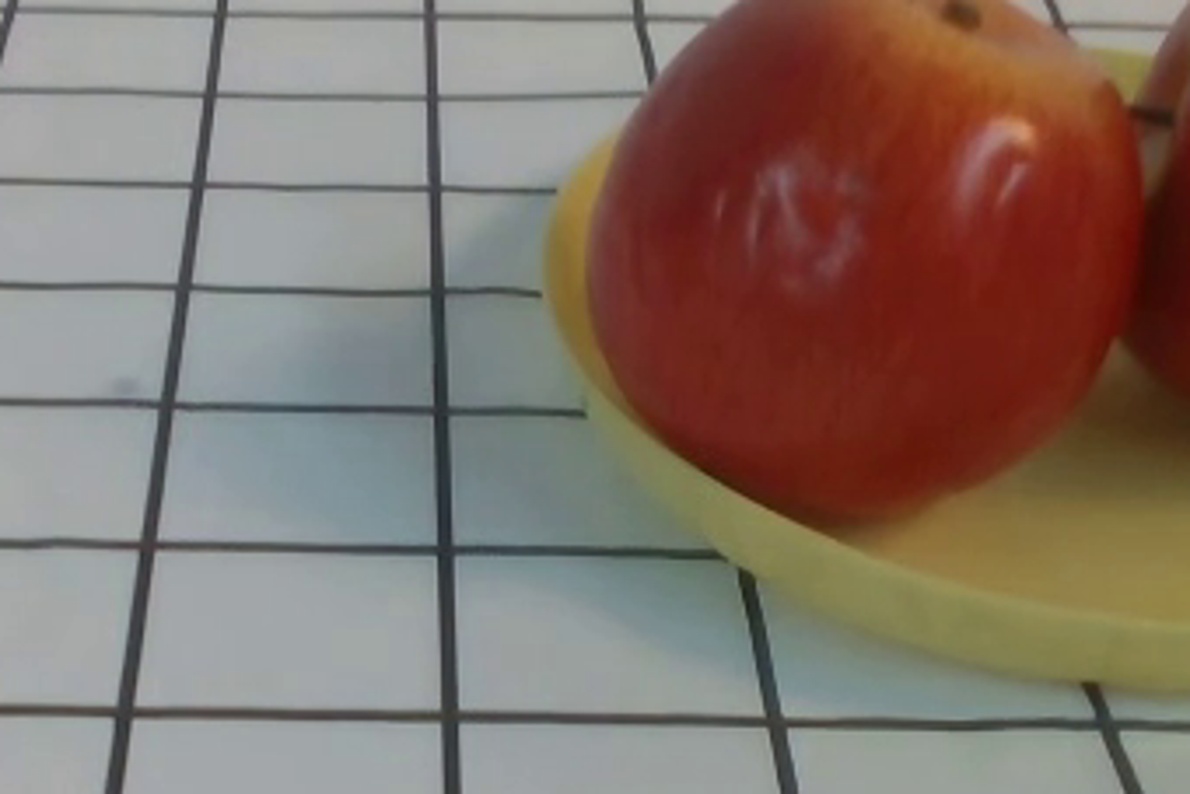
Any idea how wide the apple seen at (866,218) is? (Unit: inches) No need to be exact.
Looks like 3 in.

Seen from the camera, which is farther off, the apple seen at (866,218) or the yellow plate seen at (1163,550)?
It would be the yellow plate.

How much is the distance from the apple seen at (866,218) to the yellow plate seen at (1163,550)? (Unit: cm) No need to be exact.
It's about 9 cm.

